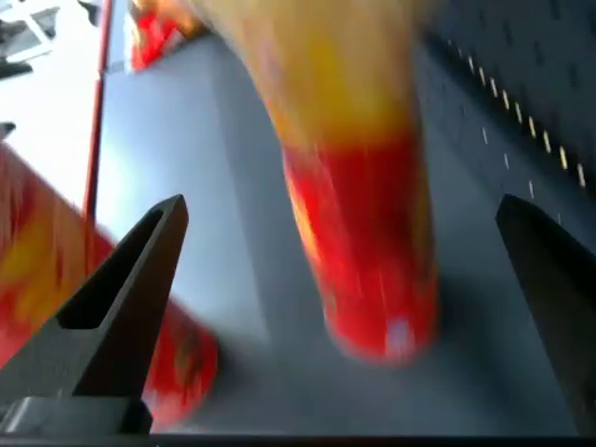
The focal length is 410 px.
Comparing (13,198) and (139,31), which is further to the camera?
(139,31)

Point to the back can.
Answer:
[366, 211]

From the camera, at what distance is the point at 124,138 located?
1.302 ft

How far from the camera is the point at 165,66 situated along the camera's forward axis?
18.36 inches

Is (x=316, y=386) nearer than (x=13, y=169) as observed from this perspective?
No

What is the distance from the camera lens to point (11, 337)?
0.434ft

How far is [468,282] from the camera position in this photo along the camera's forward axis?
0.227 meters

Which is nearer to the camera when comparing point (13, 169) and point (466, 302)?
point (13, 169)

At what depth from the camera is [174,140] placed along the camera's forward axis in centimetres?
38.3

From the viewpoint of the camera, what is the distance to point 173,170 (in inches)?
14.09

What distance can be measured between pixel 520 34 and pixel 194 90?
32.9 centimetres

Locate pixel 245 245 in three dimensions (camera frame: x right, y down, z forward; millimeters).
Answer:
(-37, 15, 289)

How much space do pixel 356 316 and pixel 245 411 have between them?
0.087 metres

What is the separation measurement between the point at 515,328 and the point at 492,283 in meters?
0.028

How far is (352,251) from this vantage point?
0.149 meters

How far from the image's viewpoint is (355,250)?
0.148 m

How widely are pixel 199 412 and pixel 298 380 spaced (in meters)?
0.058

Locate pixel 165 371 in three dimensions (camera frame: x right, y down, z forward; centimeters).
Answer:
(-6.6, 7.4, 20.3)
